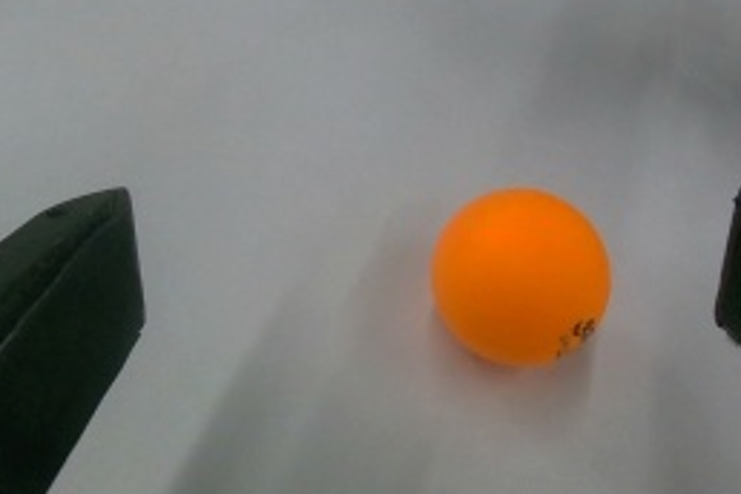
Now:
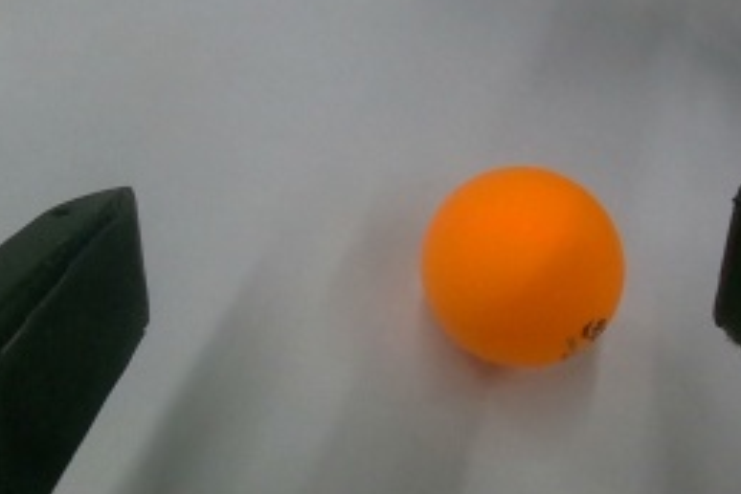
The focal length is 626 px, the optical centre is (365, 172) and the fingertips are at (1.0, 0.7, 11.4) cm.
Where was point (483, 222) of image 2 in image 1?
[485, 234]
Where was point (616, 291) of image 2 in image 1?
[604, 295]
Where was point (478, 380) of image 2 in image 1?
[482, 379]
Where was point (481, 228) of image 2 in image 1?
[483, 239]
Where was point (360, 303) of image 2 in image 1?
[376, 313]
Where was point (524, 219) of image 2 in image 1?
[521, 231]
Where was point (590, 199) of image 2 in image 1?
[582, 217]
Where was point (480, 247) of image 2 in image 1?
[483, 256]
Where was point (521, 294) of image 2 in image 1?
[519, 296]
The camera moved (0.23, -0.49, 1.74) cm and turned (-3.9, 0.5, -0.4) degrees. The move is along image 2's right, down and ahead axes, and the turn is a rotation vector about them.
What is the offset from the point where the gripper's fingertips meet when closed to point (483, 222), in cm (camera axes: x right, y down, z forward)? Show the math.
Match in image 1: (485, 234)
Lens distortion: small
Without the rotation = (485, 234) rotated by (3.9, -0.5, 0.4) degrees = (479, 192)
Shift in y = 192 - 222 = -30 px
Pixels from centre = 192 - 172 = 20 px
Depth = (focal length * move down - pixels from centre * move ahead) / shift = (626 * (-0.49) - 20 * 1.74) / (-30) = (-306.74 - 34.8) / (-30) = -341.54 / (-30) = 11.4 cm
Right of the camera = (x - centre x) * depth / focal length = (483 - 365) * 11.4 / 626 = 2.1 cm
Down from the camera = (y - centre y) * depth / focal length = (222 - 172) * 11.4 / 626 = 0.9 cm
From the fingertips = (right, down, depth) - fingertips = (2.1, 0.9, 11.4) - (1.0, 0.7, 11.4) = (1.1, 0.2, 0.0) cm
If I closed now, would that point be between the fingertips? yes
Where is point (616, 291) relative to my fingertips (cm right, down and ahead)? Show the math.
Match in image 1: (604, 295)
Lens distortion: small
Without the rotation = (604, 295) rotated by (3.9, -0.5, 0.4) degrees = (594, 253)
Shift in y = 253 - 291 = -38 px
Pixels from centre = 253 - 172 = 81 px
Depth = (focal length * move down - pixels from centre * move ahead) / shift = (626 * (-0.49) - 81 * 1.74) / (-38) = (-306.74 - 140.94) / (-38) = -447.68 / (-38) = 11.8 cm
Right of the camera = (x - centre x) * depth / focal length = (616 - 365) * 11.8 / 626 = 4.7 cm
Down from the camera = (y - centre y) * depth / focal length = (291 - 172) * 11.8 / 626 = 2.2 cm
From the fingertips = (right, down, depth) - fingertips = (4.7, 2.2, 11.8) - (1.0, 0.7, 11.4) = (3.7, 1.5, 0.4) cm
If I closed now, would that point be between the fingertips? maybe
